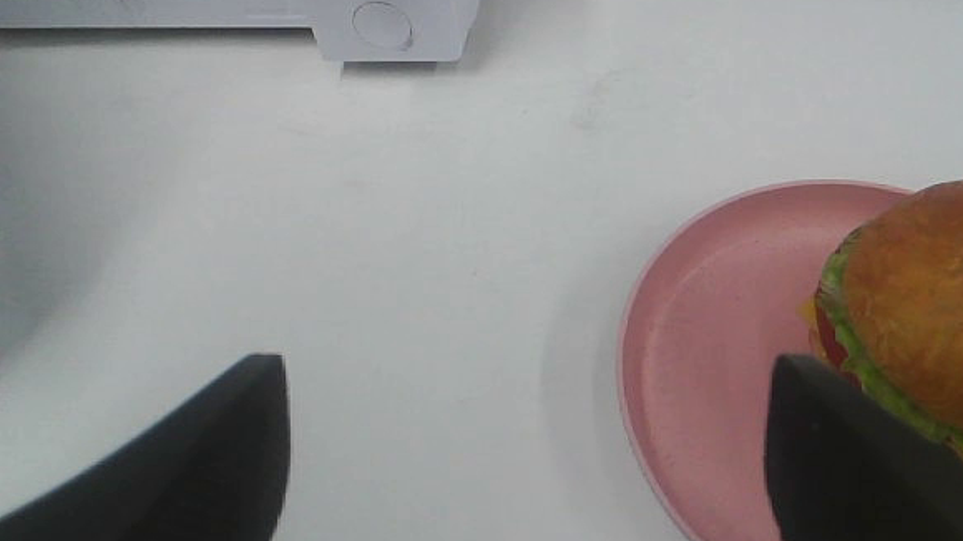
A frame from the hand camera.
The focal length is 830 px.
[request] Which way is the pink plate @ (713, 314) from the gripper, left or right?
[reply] right
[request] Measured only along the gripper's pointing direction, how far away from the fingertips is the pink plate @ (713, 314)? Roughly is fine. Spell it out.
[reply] twenty-five centimetres
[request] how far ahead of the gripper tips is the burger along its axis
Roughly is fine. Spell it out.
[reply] fourteen centimetres
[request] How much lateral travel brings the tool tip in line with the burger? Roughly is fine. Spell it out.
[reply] fourteen centimetres right
